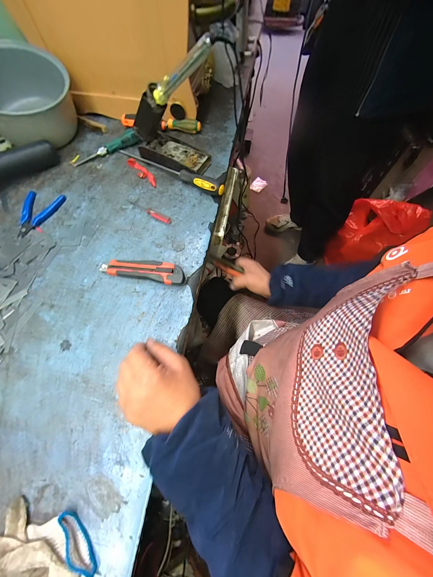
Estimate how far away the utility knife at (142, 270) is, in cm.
41.0
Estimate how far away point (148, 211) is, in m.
0.466
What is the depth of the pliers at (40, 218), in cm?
47.0
